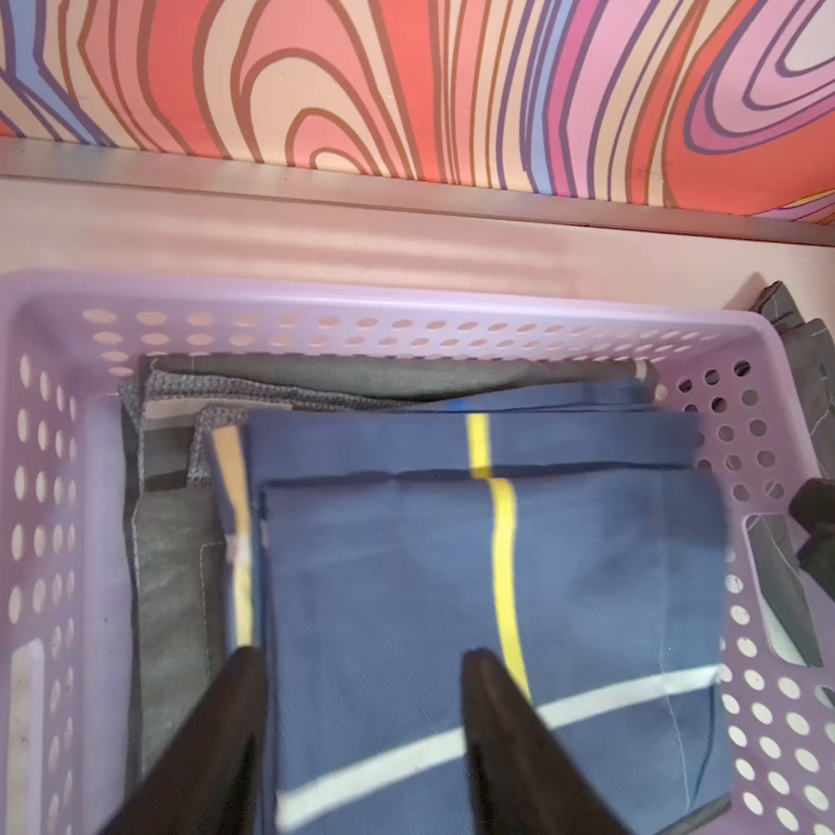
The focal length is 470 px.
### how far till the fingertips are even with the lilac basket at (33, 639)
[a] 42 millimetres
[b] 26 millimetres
[b]

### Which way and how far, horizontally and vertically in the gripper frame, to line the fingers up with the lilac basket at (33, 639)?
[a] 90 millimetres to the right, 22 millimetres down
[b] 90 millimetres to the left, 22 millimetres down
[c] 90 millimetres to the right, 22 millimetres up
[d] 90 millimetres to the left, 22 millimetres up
[b]

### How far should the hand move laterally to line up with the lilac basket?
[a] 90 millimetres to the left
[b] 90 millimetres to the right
[a]

